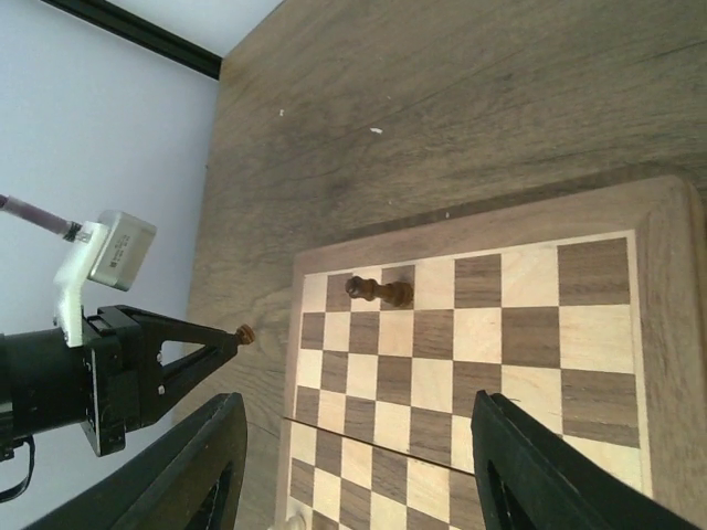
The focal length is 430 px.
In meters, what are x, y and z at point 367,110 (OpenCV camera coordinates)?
(0.014, -0.138, 0.386)

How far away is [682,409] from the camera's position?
6.53 inches

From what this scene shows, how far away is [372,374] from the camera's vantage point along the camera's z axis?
0.966ft

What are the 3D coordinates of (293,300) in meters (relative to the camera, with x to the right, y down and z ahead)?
(-0.051, 0.032, 0.382)

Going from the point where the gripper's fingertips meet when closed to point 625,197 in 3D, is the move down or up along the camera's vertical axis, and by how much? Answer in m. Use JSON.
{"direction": "up", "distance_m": 0.065}

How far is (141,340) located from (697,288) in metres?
0.270

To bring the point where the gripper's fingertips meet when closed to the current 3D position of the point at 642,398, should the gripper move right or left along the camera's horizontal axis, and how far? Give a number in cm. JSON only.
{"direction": "right", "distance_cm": 11.9}

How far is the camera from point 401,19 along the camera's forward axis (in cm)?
37.0

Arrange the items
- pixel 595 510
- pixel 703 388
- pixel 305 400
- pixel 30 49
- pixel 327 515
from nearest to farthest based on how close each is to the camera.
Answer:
pixel 595 510, pixel 703 388, pixel 327 515, pixel 305 400, pixel 30 49

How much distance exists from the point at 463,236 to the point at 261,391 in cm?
28.9

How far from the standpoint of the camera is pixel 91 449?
23.72 inches

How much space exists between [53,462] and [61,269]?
483mm

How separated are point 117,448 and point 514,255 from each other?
0.776ft

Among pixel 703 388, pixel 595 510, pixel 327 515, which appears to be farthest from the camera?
pixel 327 515

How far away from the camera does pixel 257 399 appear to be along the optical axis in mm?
449

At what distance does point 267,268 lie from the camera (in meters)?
0.475

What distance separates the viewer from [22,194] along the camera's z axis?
0.570 meters

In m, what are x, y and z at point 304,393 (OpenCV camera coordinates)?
(-0.038, 0.104, 0.348)

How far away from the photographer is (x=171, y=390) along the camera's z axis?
0.889 feet

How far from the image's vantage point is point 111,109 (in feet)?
2.125

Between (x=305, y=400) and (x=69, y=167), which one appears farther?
(x=69, y=167)

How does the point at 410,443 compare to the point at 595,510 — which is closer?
the point at 595,510

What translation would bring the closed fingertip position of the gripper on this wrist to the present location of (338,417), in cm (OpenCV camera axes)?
(-1.1, 7.7, 21.8)

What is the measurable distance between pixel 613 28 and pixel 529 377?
0.638 feet

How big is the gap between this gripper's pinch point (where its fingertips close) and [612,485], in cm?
5.1

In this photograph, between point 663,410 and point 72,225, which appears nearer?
point 663,410

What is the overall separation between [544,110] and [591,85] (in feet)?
0.090
